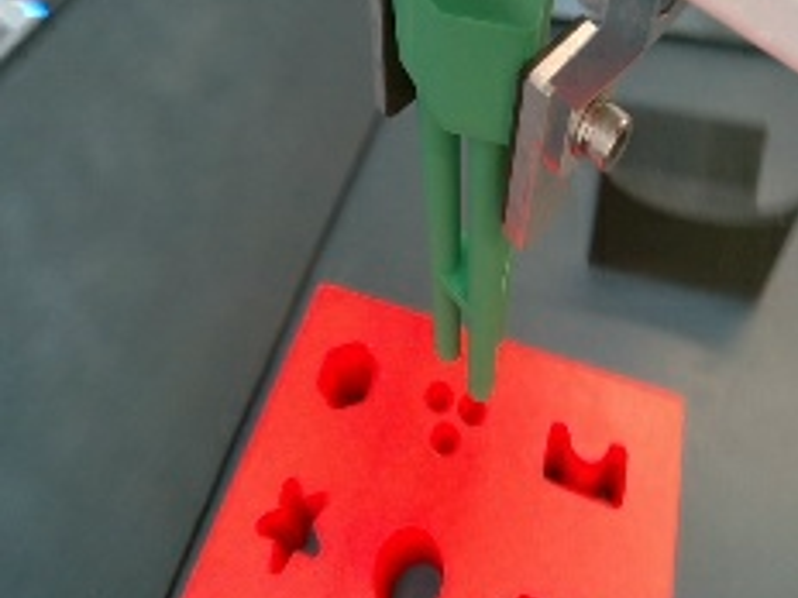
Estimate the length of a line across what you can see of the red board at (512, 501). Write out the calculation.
Physical size ≈ 23.7 cm
Endpoints: (233, 489), (677, 509)
Size in the image = √((677 − 233)² + (509 − 489)²) = 444 px
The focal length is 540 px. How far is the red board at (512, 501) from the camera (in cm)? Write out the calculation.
Depth = focal length × physical size / size in the image = 540 × 23.7 / 444 = 28.8 cm
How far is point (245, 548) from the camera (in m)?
0.283
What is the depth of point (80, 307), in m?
0.318
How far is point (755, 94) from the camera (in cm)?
48.1
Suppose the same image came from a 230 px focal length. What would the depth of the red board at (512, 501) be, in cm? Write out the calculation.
Depth = focal length × physical size / size in the image = 230 × 23.7 / 444 = 12.3 cm
